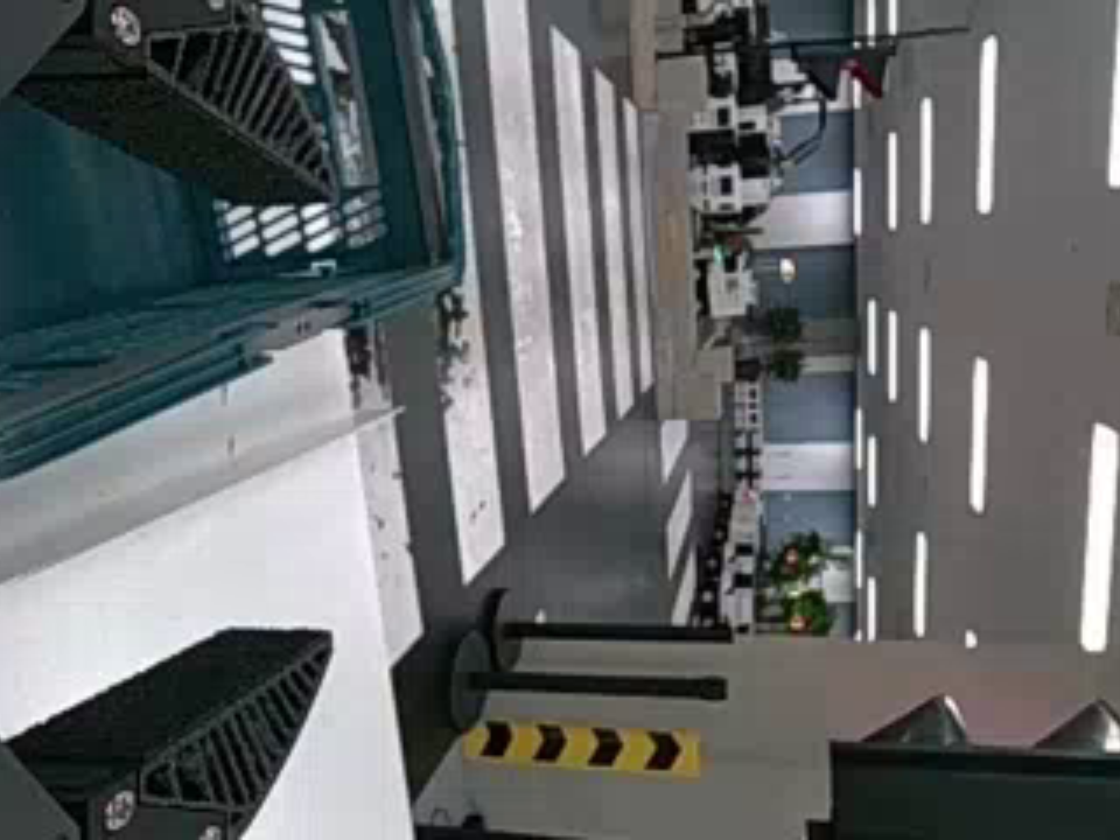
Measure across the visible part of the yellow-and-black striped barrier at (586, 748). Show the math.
Real size ≈ 77.0 cm
Edges: (466, 741), (697, 756)
Size in pixels = √((697 − 466)² + (756 − 741)²) = 231 px
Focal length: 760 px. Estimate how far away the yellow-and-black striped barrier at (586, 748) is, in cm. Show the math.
Depth = focal length × real size / size in pixels = 760 × 77.0 / 231 = 253.3 cm
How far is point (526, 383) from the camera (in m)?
3.278
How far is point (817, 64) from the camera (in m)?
5.783
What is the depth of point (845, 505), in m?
11.959
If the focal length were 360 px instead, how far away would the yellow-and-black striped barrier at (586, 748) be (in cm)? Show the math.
Depth = focal length × real size / size in pixels = 360 × 77.0 / 231 = 120.0 cm
